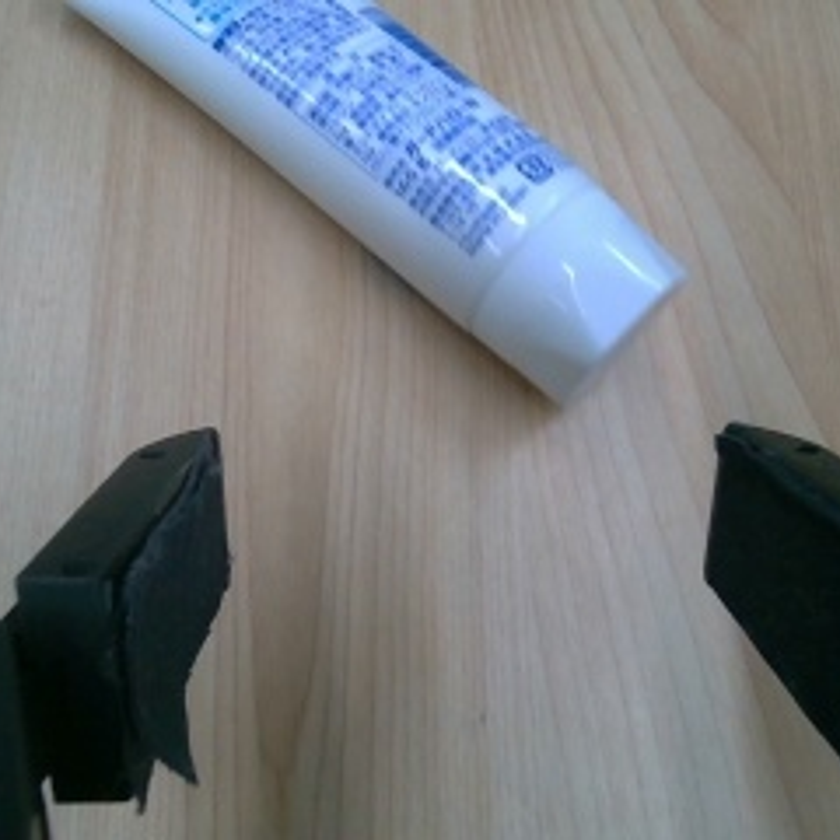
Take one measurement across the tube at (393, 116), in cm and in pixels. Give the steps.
Real size ≈ 3.9 cm
Edges: (322, 204), (441, 58)
Size in the image = √((441 − 322)² + (204 − 58)²) = 188 px
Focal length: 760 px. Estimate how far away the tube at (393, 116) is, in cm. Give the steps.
Distance = focal length × real size ÷ size in the image = 760 × 3.9 ÷ 188 = 15.8 cm
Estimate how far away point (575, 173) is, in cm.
14.6
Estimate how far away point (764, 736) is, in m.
0.16
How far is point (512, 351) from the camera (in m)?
0.15
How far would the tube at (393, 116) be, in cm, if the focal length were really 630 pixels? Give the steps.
Distance = focal length × real size ÷ size in the image = 630 × 3.9 ÷ 188 = 13.1 cm
